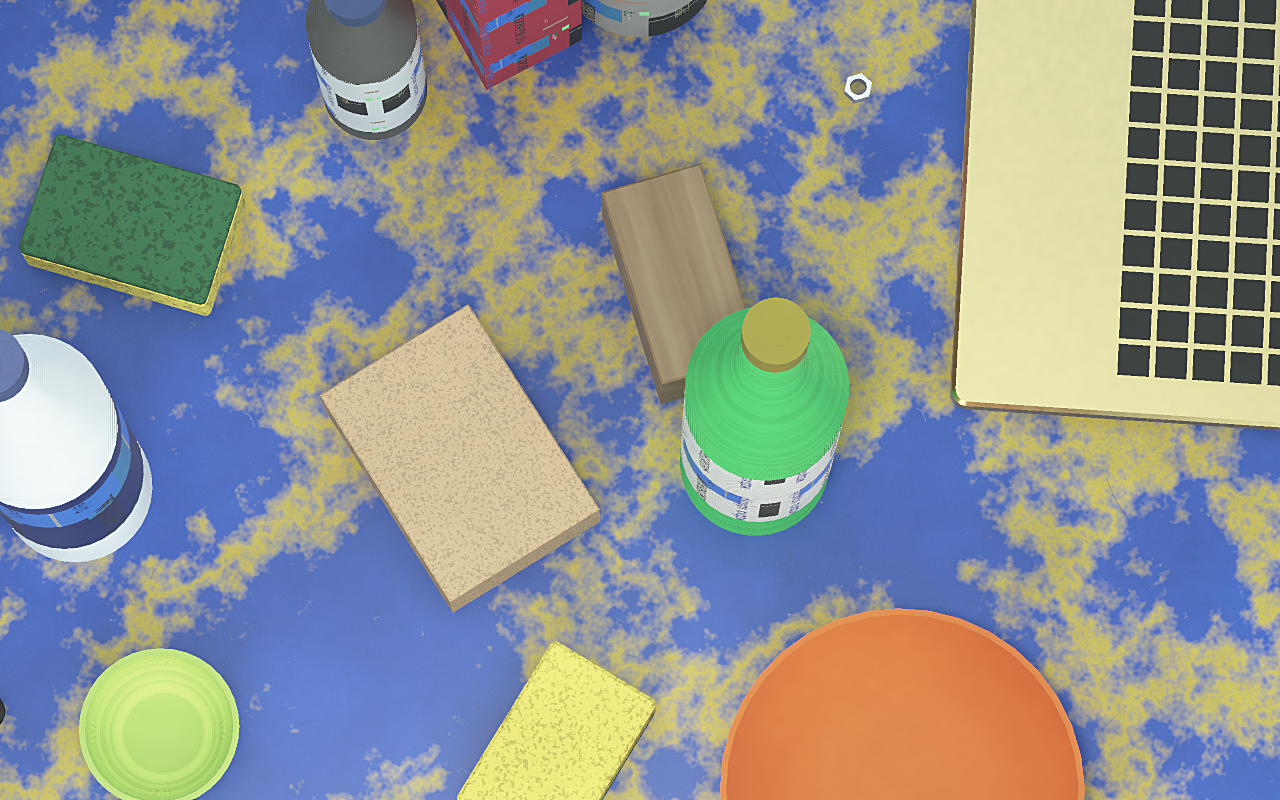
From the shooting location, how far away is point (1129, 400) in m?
2.12

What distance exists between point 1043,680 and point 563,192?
0.35m

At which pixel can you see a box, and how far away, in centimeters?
(460, 458), 209.0 centimeters

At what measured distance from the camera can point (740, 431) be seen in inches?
75.56

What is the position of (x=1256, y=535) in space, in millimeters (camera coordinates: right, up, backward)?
(311, -68, -2121)

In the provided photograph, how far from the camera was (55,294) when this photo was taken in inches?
84.38

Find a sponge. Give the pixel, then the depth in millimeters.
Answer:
[132,224], 2119 millimeters

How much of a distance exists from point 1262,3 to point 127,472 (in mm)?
631

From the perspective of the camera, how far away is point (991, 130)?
7.056 ft

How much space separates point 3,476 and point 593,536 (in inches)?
13.15

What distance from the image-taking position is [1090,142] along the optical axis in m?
2.15

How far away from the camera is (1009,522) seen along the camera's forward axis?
2121mm

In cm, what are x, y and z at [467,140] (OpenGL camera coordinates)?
(-8.9, 13.4, -216.1)

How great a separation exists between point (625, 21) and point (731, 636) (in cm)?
31.8

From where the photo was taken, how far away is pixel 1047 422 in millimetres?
2132

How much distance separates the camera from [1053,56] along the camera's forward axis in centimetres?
215.9
